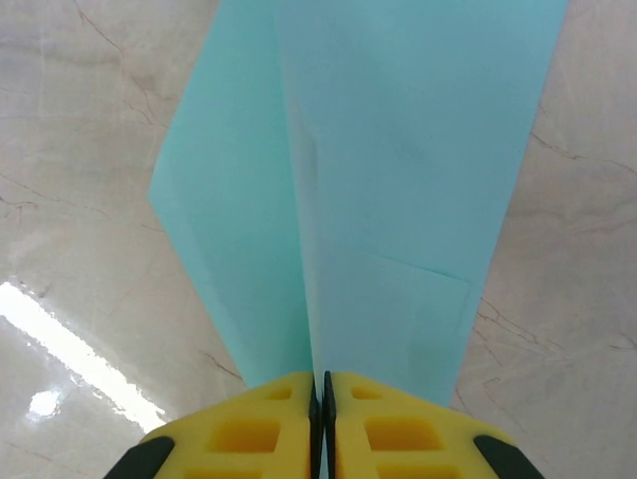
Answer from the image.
What's the camera's distance to pixel (510,330) in cm? Tell me briefly. Looks like 11.7 cm.
What's the camera's distance to pixel (498,48) in cm? Tell me briefly. Looks like 12.2 cm.
What's the camera's distance to pixel (345,355) in cm? Tell me briefly. Looks like 11.2 cm.
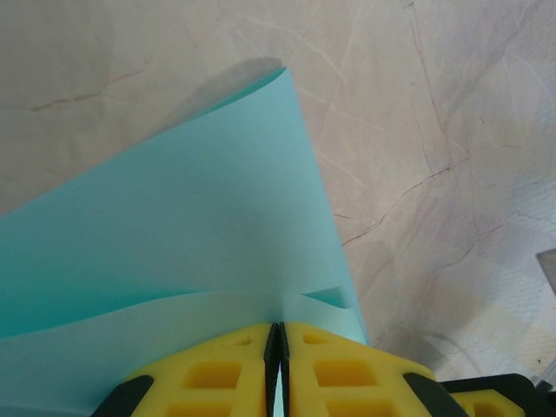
What's the camera's distance to pixel (111,196) in cm? Tell me briefly. Looks like 5.8 cm.
What's the camera's distance to pixel (158,207) in cm? Tell me briefly. Looks like 6.3 cm.
What's the camera's distance to pixel (374,191) in cm? Tell me briefly. Looks like 9.9 cm.
